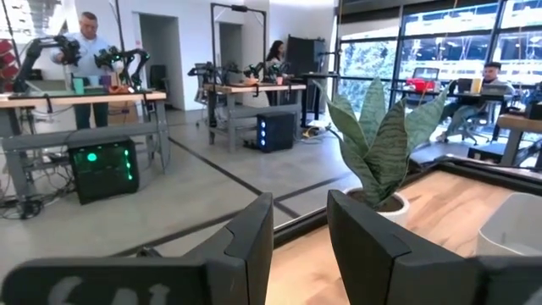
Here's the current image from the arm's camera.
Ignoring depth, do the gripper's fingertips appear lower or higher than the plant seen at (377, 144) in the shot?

lower

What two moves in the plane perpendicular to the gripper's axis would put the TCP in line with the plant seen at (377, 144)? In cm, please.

11.5 right; 4.6 down

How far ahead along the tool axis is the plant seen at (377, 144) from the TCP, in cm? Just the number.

22.3

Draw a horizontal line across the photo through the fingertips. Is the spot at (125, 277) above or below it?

below

